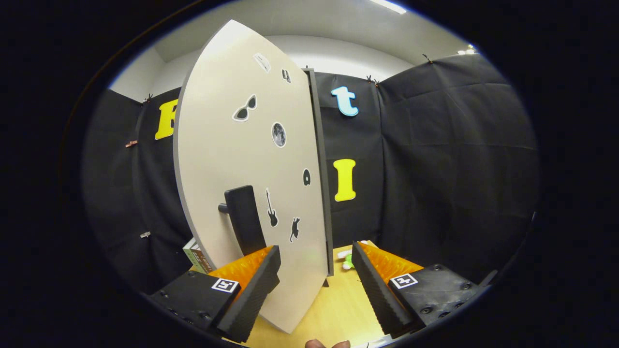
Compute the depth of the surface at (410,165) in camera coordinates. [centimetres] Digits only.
95.6
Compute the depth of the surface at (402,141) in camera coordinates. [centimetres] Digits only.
99.1
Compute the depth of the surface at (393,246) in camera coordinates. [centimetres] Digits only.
111.0
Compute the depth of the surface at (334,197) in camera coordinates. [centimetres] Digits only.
111.6
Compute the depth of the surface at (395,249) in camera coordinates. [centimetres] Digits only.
108.6
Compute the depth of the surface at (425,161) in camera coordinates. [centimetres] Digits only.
82.8
